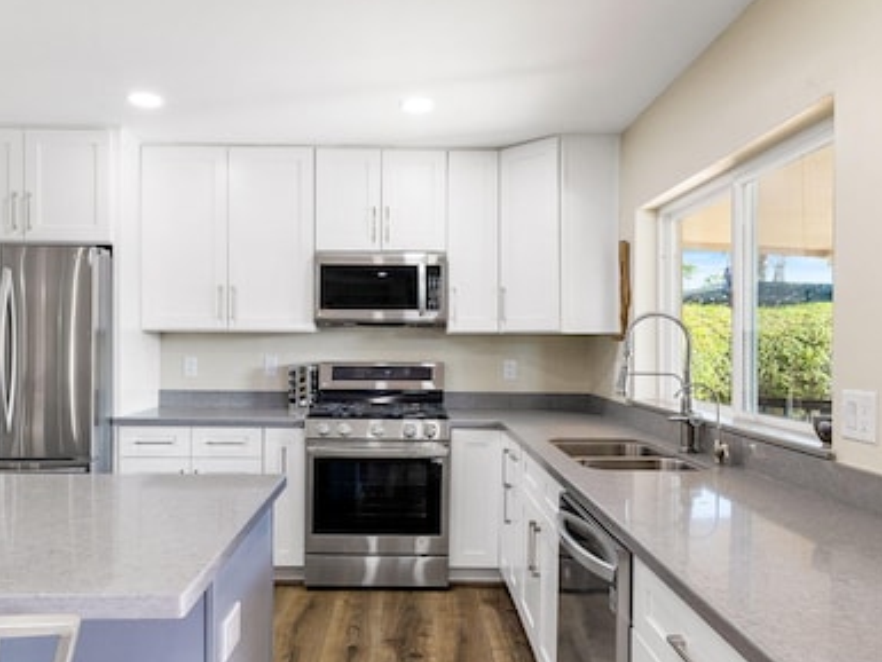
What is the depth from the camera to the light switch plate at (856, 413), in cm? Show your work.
Opposite edges: (855, 389), (855, 441)
Actual span across the line of sight ≈ 12.1 cm
Span in pixels = 441 − 389 = 52 px
Focal length ≈ 720 px
Depth = focal length × actual span ÷ span in pixels = 720 × 12.1 ÷ 52 = 167.5 cm
